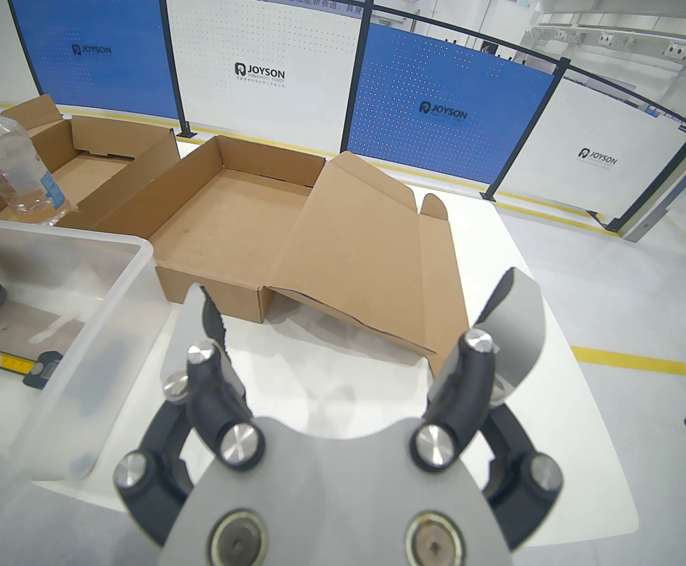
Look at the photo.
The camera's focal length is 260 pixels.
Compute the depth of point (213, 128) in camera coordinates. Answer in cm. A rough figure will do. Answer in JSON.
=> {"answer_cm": 240}
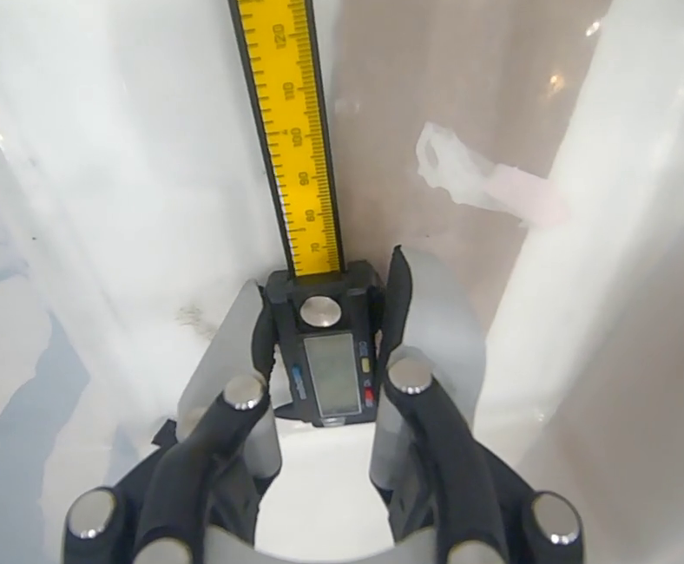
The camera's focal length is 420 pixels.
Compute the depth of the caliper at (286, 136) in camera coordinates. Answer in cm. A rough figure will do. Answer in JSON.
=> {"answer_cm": 9}
